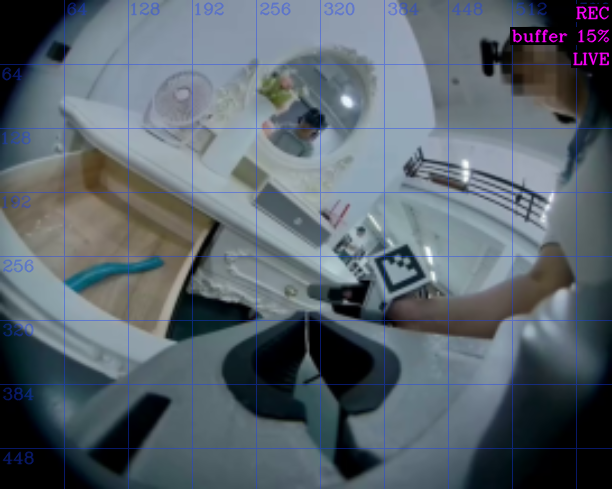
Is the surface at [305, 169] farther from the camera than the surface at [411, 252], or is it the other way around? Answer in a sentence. It's the surface at [305, 169].
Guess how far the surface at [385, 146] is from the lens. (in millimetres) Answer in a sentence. It's roughly 679 millimetres from the lens.
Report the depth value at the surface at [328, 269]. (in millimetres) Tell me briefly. Looks like 363 millimetres.
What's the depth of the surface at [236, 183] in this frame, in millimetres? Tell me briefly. 395 millimetres or so.
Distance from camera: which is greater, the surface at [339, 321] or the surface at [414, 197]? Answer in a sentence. The surface at [414, 197] is further.
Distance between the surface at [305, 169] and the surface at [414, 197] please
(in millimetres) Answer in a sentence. I get 2979 millimetres.
